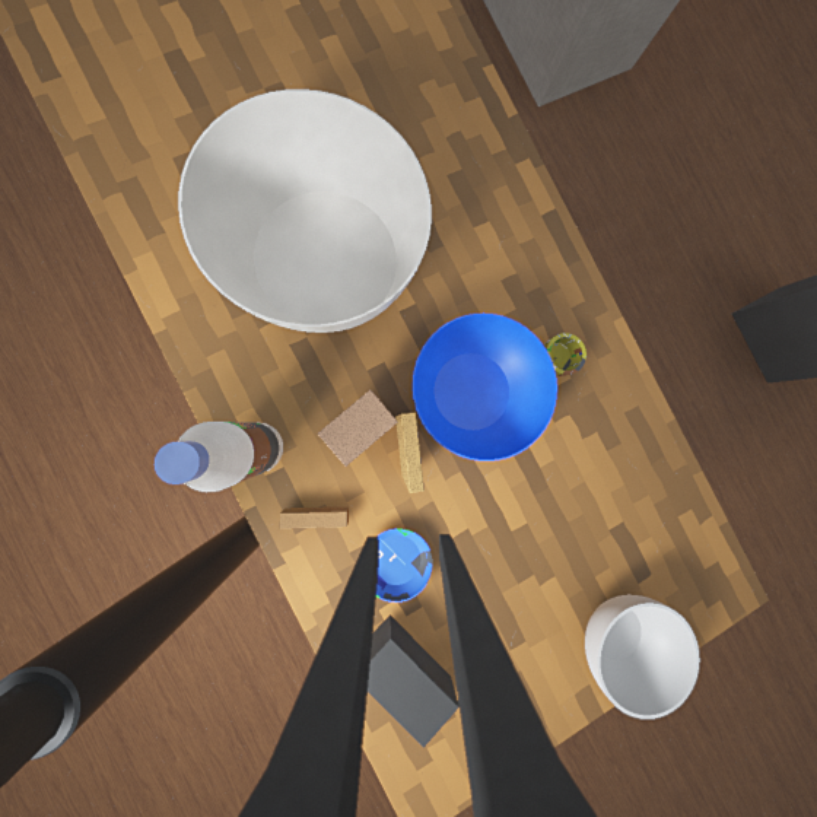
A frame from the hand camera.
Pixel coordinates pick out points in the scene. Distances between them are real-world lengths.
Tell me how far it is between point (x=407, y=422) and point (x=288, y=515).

About 17.9 centimeters.

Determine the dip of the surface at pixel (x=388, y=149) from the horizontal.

About 80°.

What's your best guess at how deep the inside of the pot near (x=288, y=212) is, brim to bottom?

About 9.1 centimeters.

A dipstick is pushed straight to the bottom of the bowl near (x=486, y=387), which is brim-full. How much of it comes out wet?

About 5.1 centimeters.

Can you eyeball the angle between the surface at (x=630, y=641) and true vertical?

About 89°.

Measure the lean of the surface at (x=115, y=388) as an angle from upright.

About 90°.

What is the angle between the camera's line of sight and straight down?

About 6°.

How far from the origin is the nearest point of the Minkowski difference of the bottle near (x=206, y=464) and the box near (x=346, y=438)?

About 6.3 centimeters.

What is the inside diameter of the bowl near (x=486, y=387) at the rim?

About 15.9 centimeters.

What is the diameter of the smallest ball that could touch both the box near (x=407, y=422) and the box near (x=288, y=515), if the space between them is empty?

About 7.3 centimeters.

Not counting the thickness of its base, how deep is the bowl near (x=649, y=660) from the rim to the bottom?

About 4.7 centimeters.

